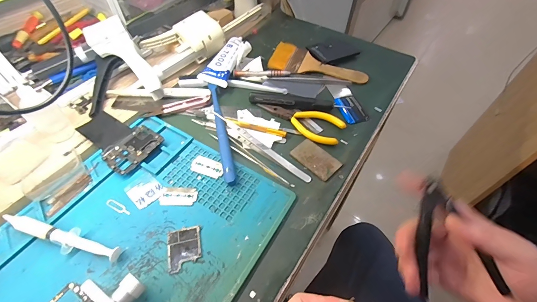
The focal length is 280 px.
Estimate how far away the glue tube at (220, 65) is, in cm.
45.3
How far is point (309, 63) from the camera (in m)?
0.462
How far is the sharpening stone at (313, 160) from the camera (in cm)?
35.6
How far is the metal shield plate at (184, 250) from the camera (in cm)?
28.3
